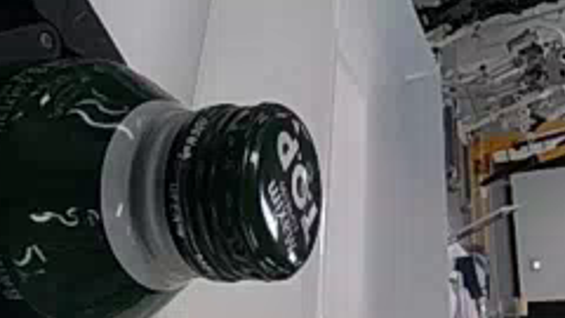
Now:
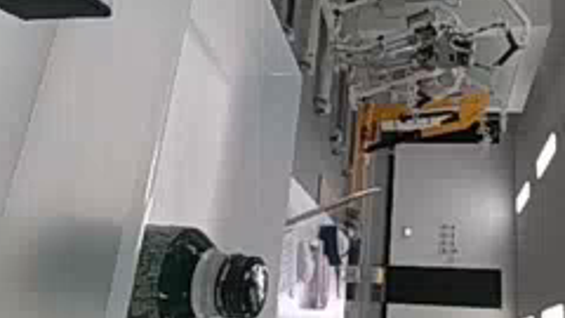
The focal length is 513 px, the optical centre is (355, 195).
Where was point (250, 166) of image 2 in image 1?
[398, 178]
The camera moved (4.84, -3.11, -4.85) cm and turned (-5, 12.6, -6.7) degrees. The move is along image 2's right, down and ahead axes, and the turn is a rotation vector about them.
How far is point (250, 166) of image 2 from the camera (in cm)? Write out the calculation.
Same point in image 1: (398, 178)
Lens distortion: small
Without the rotation = (398, 178) rotated by (5, -12.6, 6.7) degrees = (289, 131)
Shift in x = 289 - 250 = 39 px
Pixels from centre = 289 - 355 = -66 px
Depth = (focal length * move right - pixels from centre * move ahead) / shift = (513 * 4.84 - (-66) * (-4.85)) / 39 = (2482.92 - 320.1) / 39 = 2162.82 / 39 = 55.5 cm
